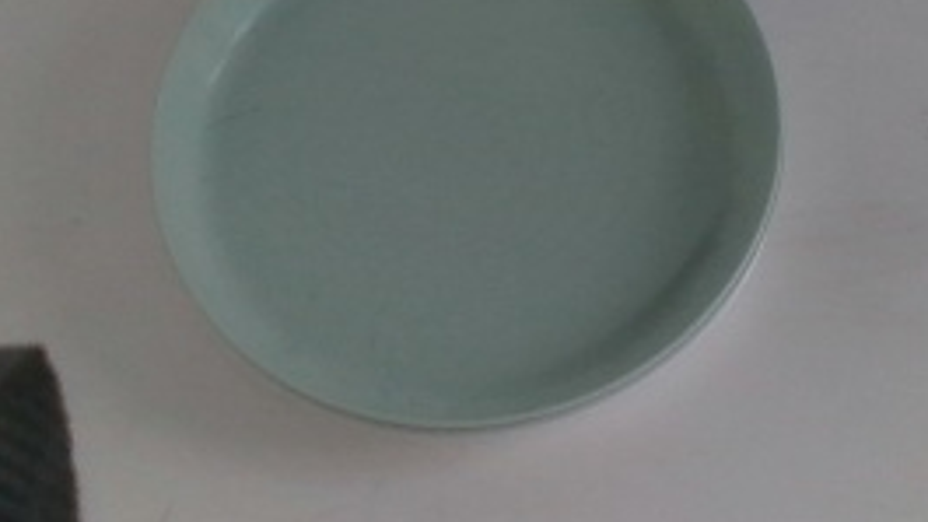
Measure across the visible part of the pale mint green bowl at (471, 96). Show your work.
Physical span ≈ 19.0 cm
Edge pixels: (155, 145), (779, 145)
Apparent span = 779 − 155 = 624 px
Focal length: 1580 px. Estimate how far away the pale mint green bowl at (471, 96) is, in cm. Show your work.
Distance = focal length × physical span ÷ apparent span = 1580 × 19.0 ÷ 624 = 48.1 cm
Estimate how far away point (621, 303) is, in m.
0.459
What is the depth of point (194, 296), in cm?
44.9
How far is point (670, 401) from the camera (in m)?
0.450
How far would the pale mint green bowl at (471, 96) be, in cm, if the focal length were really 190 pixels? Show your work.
Distance = focal length × physical span ÷ apparent span = 190 × 19.0 ÷ 624 = 5.8 cm
